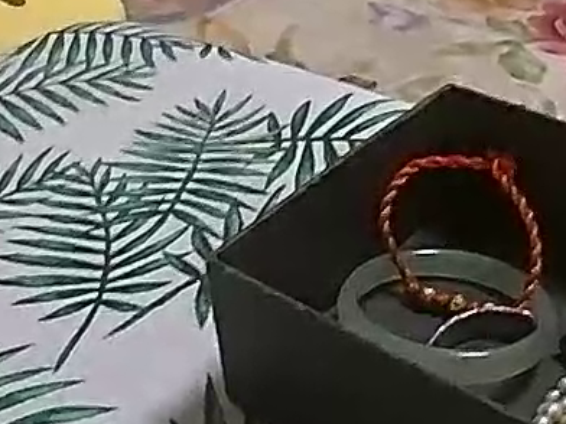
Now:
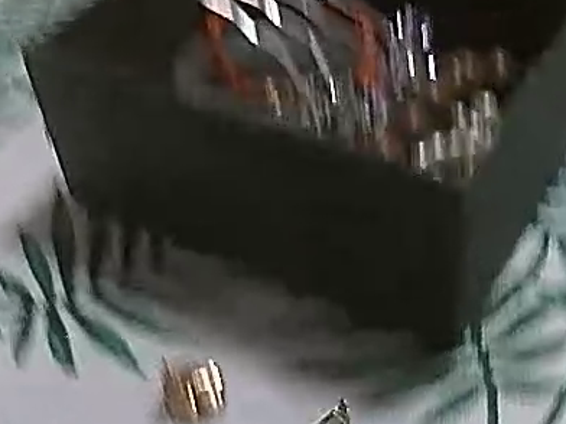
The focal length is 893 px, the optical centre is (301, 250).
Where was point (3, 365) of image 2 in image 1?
out of view
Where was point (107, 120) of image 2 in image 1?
[286, 344]
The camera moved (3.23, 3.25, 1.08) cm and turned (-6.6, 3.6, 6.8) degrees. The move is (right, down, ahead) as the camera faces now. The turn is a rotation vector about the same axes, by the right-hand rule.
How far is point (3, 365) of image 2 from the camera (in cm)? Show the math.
In image 1: out of view, so can't triangulate
Estimated depth ≈ 22.4 cm
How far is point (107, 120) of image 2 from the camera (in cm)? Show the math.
In image 1: (286, 344)
Lens distortion: small
Without the rotation = (286, 344) rotated by (6.6, -3.6, -6.8) degrees = (235, 246)
Shift in x = 235 - 107 = 128 px
Pixels from centre = 235 - 301 = -66 px
Depth = (focal length · move right - pixels from centre · move ahead) / shift = (893 · 3.23 - (-66) · 1.08) / 128 = (2884.39 - (-71.28)) / 128 = 2955.67 / 128 = 23.1 cm
